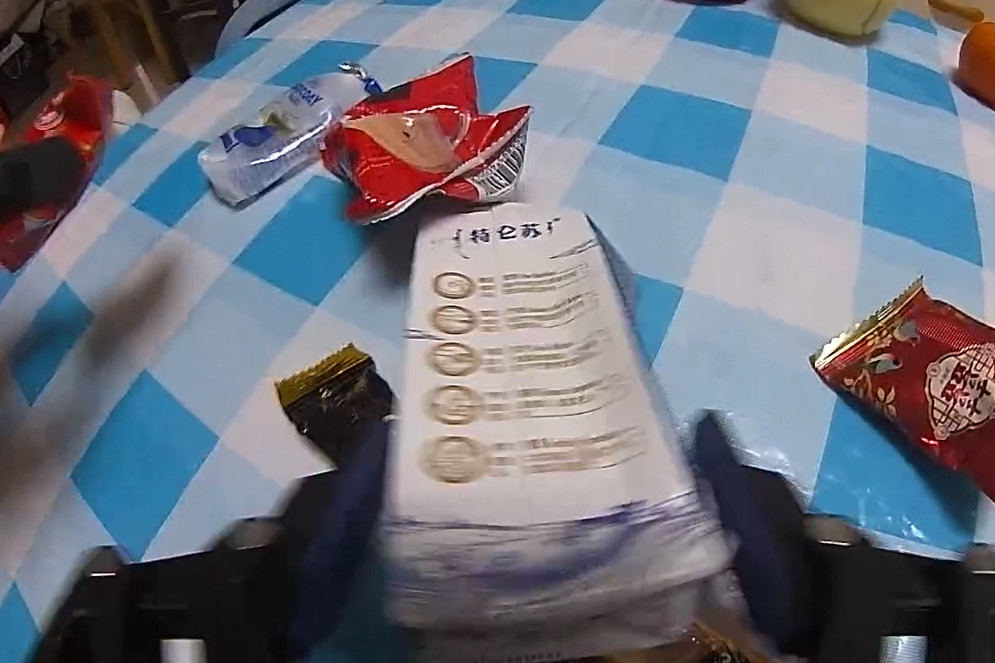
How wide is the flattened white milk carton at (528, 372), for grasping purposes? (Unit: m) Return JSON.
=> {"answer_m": 0.054}
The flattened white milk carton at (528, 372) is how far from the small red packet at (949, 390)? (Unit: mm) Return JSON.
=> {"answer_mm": 115}
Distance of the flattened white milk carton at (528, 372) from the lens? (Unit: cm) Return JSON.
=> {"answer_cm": 11.0}
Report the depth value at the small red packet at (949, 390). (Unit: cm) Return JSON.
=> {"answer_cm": 12.0}
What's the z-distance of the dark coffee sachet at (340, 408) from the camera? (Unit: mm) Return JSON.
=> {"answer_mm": 145}
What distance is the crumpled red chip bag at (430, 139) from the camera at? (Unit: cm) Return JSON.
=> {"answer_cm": 17.7}
